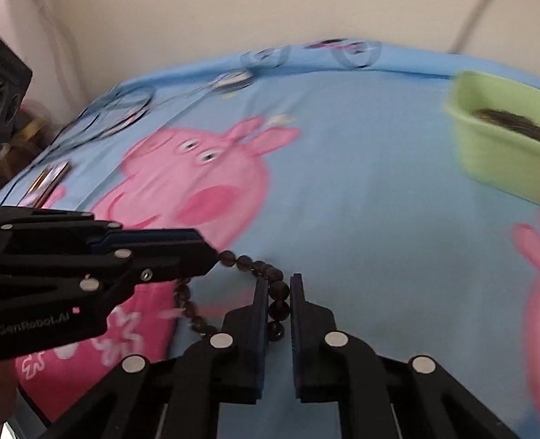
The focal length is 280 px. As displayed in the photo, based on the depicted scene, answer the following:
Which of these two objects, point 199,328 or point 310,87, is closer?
point 199,328

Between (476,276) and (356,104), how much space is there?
237mm

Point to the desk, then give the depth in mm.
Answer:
(368,225), 164 mm

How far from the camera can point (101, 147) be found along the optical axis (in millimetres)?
365

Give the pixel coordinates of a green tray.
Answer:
(534,152)

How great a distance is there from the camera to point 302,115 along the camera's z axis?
0.290 meters

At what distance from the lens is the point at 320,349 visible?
7.4cm

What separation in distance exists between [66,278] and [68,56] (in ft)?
2.810

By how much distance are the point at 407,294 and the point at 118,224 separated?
0.487 ft

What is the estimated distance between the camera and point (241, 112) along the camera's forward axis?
0.328 metres

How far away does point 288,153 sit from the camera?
23.7 cm

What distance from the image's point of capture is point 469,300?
0.371 ft

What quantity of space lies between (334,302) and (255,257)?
54 mm

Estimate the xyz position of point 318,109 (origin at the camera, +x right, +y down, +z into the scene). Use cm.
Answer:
(5.3, -12.4, 29.8)

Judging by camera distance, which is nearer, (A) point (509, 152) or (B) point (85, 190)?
(A) point (509, 152)

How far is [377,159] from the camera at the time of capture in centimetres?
20.9

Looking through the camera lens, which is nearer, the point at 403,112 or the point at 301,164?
the point at 301,164

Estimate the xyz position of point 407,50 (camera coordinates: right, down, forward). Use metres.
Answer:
(0.215, -0.266, 0.347)

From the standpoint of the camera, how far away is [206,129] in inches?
12.25
